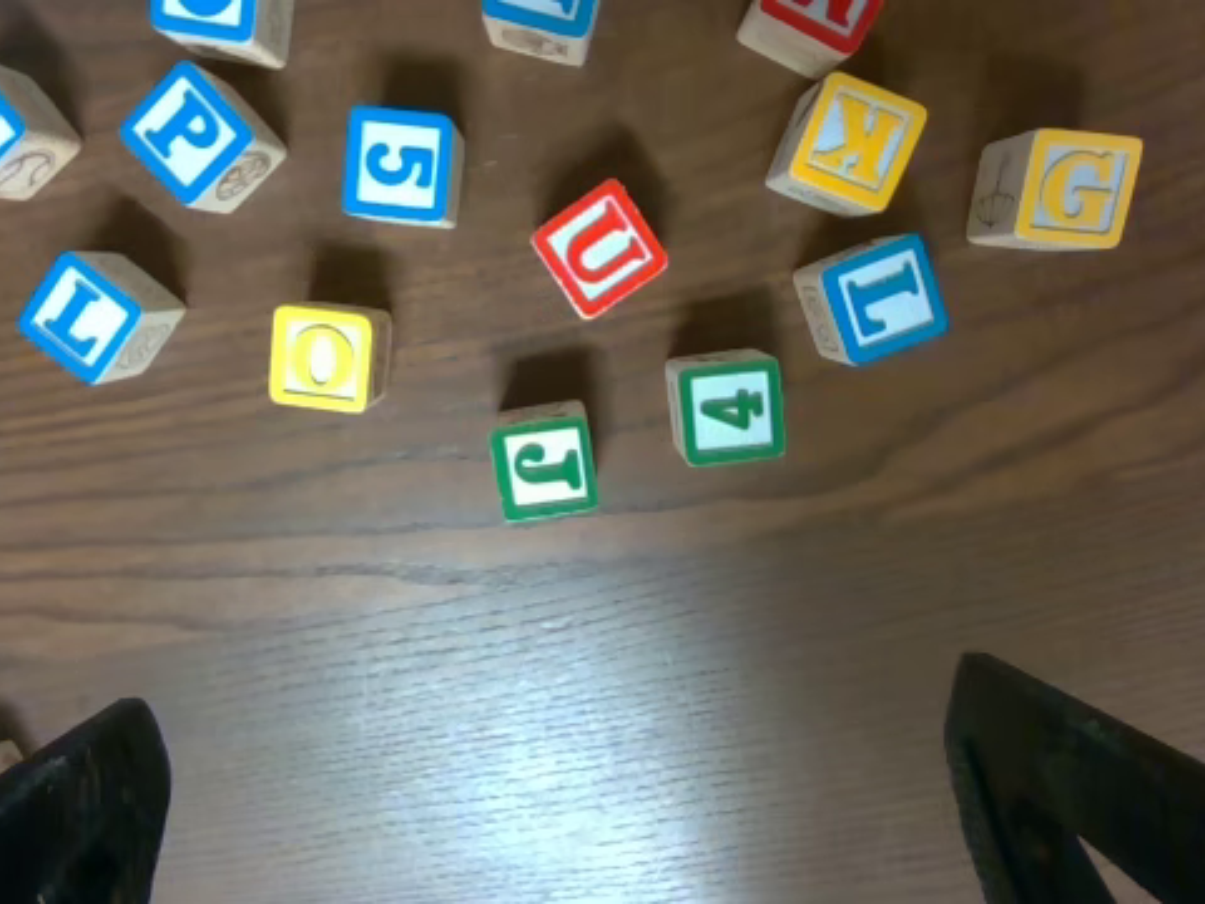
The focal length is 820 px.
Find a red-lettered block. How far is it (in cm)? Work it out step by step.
Pixel: (601, 252)
Edges: (556, 279), (643, 221)
Size in pixels = √((643 − 556)² + (279 − 221)²) = 105 px
Real size ≈ 3.0 cm
Distance = focal length × real size ÷ size in pixels = 820 × 3.0 ÷ 105 = 23.4 cm
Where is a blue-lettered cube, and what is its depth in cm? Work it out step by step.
Pixel: (199, 136)
Edges: (161, 182), (241, 102)
Size in pixels = √((241 − 161)² + (182 − 102)²) = 113 px
Real size ≈ 3.3 cm
Distance = focal length × real size ÷ size in pixels = 820 × 3.3 ÷ 113 = 23.9 cm
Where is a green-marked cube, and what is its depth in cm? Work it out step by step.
Pixel: (540, 435)
Edges: (535, 407), (551, 516)
Size in pixels = √((551 − 535)² + (516 − 407)²) = 110 px
Real size ≈ 3.4 cm
Distance = focal length × real size ÷ size in pixels = 820 × 3.4 ÷ 110 = 25.3 cm
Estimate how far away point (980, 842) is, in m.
0.090
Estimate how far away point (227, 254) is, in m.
0.271
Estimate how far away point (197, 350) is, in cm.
27.8
